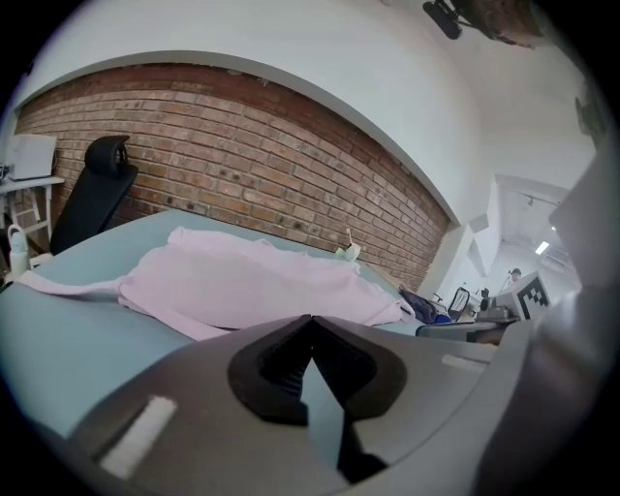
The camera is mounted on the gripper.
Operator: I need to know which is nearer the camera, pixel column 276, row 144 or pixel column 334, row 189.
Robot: pixel column 276, row 144
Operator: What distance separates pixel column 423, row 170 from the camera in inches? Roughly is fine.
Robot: approximately 27 inches
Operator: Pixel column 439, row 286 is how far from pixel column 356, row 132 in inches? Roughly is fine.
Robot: approximately 63 inches
